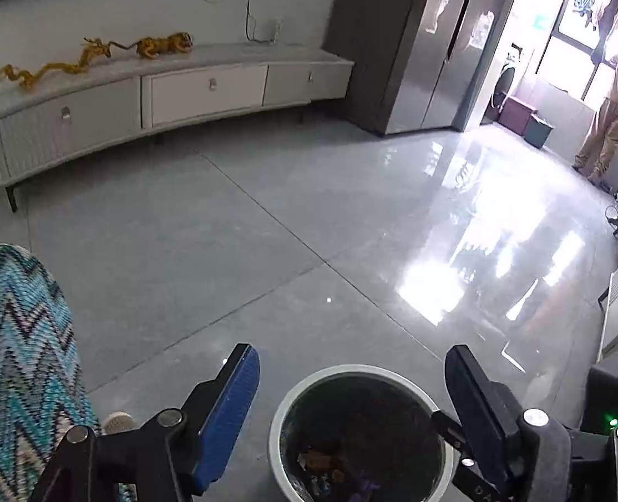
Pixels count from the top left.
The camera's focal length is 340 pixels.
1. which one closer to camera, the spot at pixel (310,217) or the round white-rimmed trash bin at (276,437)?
The round white-rimmed trash bin at (276,437) is closer.
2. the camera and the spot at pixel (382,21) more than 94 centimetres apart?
yes
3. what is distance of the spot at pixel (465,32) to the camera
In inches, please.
About 63.6 inches.
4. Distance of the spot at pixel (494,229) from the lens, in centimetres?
The spot at pixel (494,229) sits about 133.0 centimetres away.
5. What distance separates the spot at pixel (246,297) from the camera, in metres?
0.862 metres.
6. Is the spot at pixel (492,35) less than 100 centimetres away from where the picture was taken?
no
